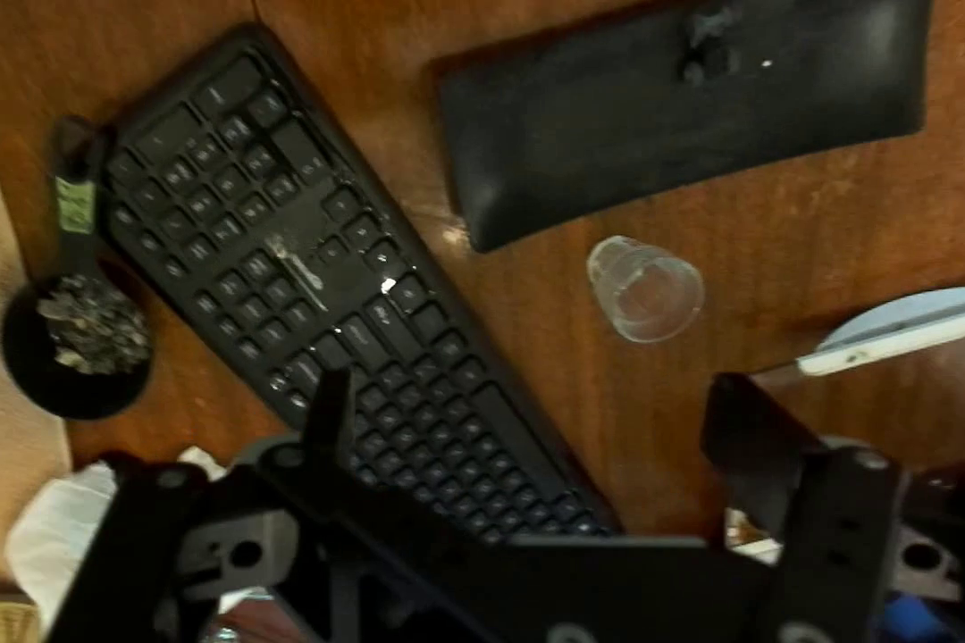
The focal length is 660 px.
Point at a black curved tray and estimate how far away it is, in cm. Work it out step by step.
Location: (586, 133)
Endpoints: (445, 164), (927, 30)
Span in the image = √((927 − 445)² + (164 − 30)²) = 500 px
Physical span ≈ 26.3 cm
Distance = focal length × physical span / span in the image = 660 × 26.3 / 500 = 34.7 cm
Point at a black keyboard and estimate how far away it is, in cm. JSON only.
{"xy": [364, 358], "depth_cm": 40.4}
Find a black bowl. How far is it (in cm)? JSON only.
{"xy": [28, 358], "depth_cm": 37.4}
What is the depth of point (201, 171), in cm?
34.6
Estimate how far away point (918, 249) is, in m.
0.425
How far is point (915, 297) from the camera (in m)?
0.440
